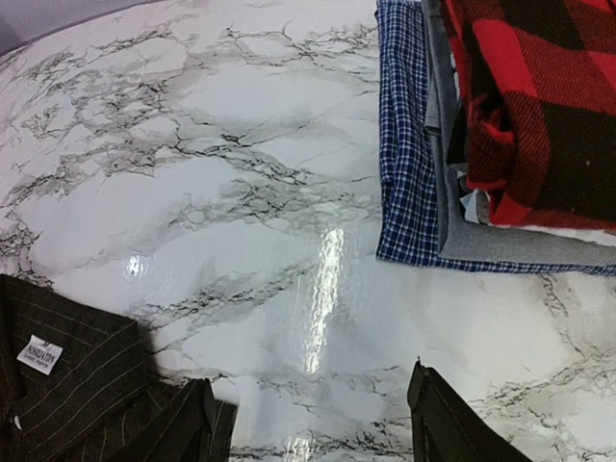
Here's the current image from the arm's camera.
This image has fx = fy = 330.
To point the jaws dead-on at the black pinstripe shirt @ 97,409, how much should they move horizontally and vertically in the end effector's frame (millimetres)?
114 mm to the left; 65 mm down
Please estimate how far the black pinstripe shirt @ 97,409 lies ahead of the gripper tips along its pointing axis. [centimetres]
2.2 cm
